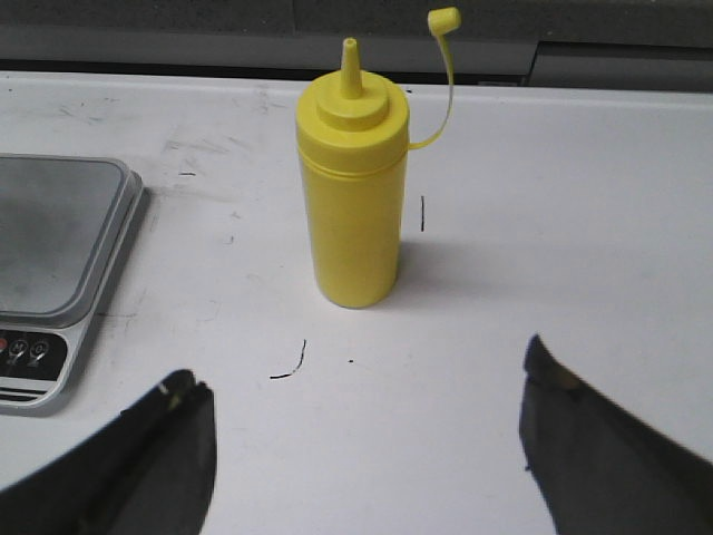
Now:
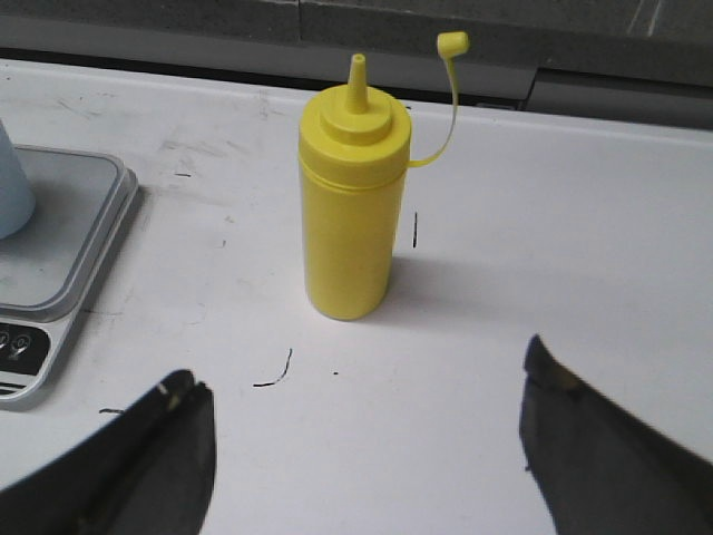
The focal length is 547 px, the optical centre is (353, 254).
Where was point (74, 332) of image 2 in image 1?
[90, 336]
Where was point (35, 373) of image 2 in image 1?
[55, 379]
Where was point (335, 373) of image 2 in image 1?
[351, 361]
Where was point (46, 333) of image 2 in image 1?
[63, 339]
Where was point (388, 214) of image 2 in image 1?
[391, 199]
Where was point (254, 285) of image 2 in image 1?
[264, 279]
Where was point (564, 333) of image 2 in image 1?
[578, 308]
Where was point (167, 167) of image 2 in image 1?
[171, 167]
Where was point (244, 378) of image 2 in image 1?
[260, 371]
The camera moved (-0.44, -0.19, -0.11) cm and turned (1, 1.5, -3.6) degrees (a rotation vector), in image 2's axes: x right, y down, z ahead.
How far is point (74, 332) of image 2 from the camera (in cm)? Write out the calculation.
Match in image 1: (90, 336)
Lens distortion: small
With the camera's turn undone = (90, 336) rotated by (-1, -1.5, 3.6) degrees = (66, 330)
Shift in x = 66 - 74 = -8 px, too small to triangulate
Depth ≈ 38.7 cm
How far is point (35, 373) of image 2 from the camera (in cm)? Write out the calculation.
Match in image 1: (55, 379)
Lens distortion: small
With the camera's turn undone = (55, 379) rotated by (-1, -1.5, 3.6) degrees = (27, 371)
Shift in x = 27 - 35 = -8 px, too small to triangulate
Depth ≈ 35.2 cm
